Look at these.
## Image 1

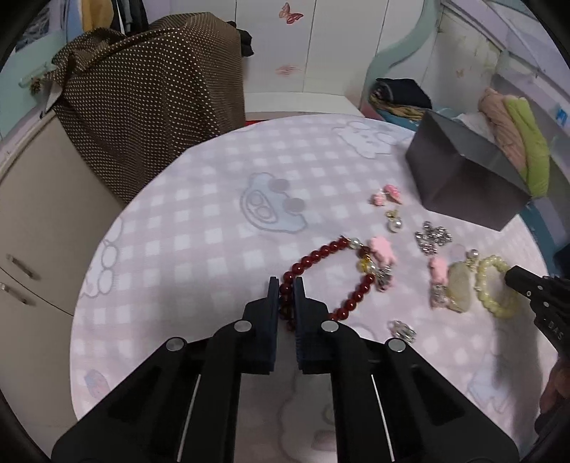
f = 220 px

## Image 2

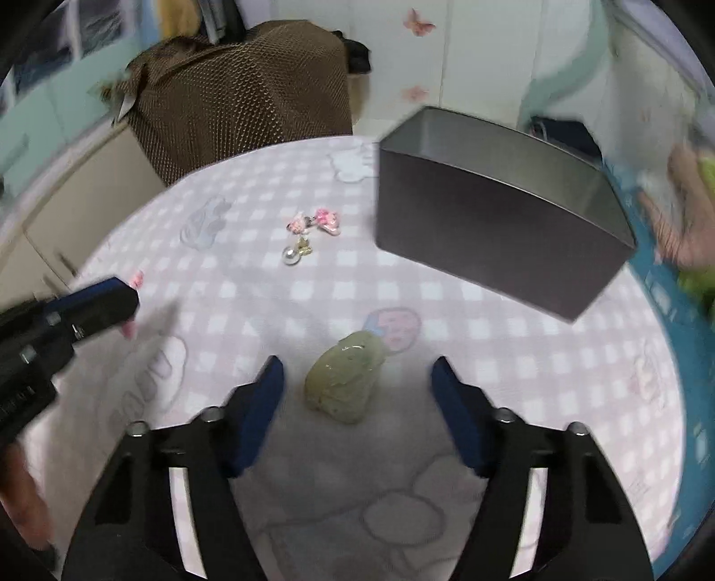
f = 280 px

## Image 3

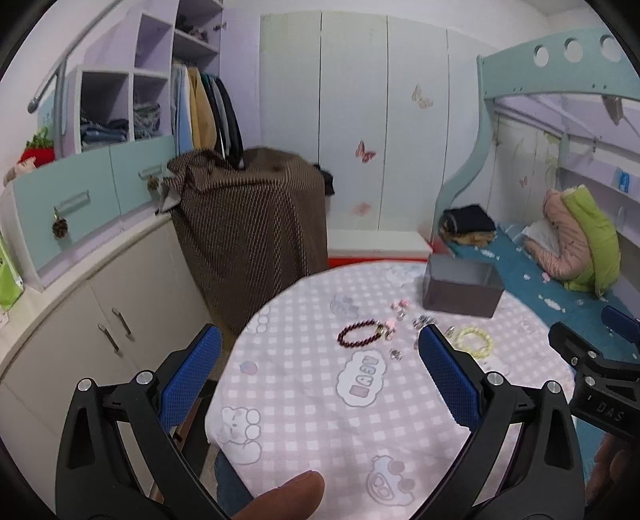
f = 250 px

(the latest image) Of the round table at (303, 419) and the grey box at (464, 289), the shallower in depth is the round table.
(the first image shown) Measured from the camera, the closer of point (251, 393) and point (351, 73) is point (251, 393).
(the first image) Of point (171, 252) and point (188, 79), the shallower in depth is point (171, 252).
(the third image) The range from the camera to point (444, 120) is 120.1 centimetres.
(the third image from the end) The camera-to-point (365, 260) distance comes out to 14.2 centimetres.
